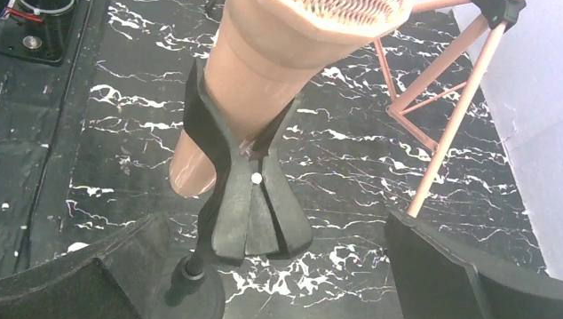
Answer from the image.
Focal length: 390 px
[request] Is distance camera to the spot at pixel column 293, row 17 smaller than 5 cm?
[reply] no
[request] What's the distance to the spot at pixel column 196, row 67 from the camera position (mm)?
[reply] 142 mm
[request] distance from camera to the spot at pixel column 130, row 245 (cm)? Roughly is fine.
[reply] 11 cm
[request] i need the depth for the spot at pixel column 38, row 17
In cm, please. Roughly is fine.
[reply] 49 cm
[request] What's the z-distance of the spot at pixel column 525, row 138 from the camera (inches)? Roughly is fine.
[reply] 27 in
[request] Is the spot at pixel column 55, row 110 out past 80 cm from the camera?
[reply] no
